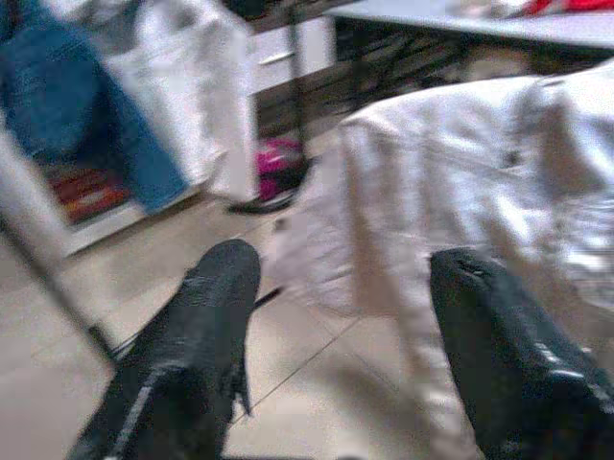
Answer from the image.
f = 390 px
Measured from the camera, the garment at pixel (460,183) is 30.7 centimetres away.
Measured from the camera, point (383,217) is 36.1 centimetres away.
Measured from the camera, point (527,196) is 28.3 centimetres away.
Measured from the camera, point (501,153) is 28.8 centimetres away.
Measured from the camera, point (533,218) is 28.0 centimetres away.
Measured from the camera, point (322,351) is 96.2 centimetres away.
